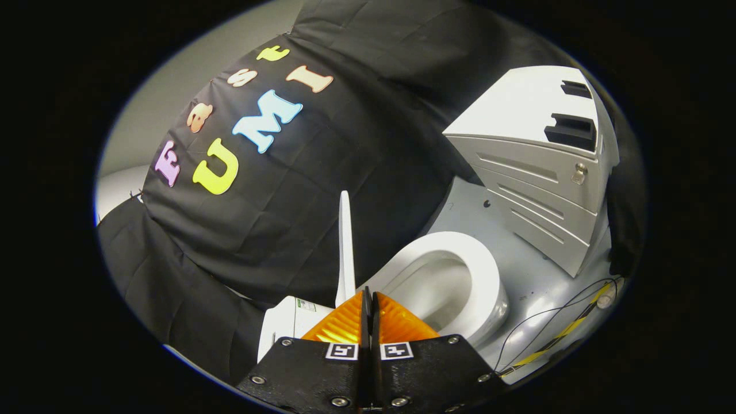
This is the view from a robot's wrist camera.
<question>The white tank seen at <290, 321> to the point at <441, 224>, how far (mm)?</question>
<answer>approximately 913 mm</answer>
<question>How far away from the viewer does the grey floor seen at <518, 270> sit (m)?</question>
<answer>approximately 0.521 m</answer>
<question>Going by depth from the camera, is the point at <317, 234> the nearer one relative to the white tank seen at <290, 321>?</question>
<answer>no</answer>
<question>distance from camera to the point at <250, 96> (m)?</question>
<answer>approximately 0.705 m</answer>
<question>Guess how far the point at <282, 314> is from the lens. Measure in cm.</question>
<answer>approximately 43.7 cm</answer>
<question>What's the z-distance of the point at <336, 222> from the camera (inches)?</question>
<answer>approximately 39.4 in</answer>
